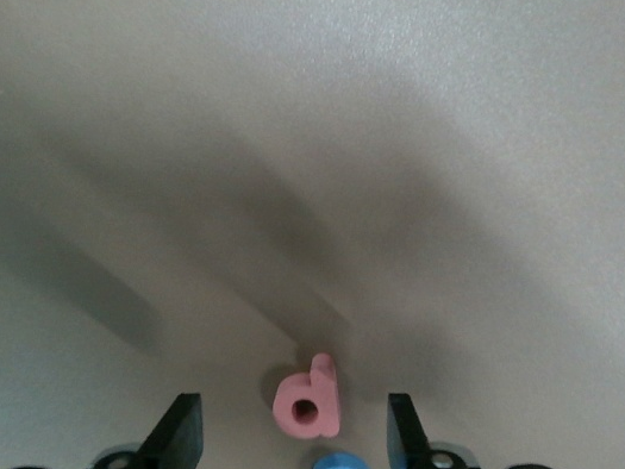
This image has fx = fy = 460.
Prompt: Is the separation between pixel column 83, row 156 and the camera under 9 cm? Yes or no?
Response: no

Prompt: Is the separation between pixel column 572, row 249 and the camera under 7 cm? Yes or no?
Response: no

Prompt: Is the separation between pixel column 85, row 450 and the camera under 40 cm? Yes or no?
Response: yes

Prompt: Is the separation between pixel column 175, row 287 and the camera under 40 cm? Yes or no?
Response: yes

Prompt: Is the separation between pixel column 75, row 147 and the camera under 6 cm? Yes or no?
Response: no

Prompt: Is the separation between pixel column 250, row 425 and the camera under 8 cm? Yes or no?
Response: no

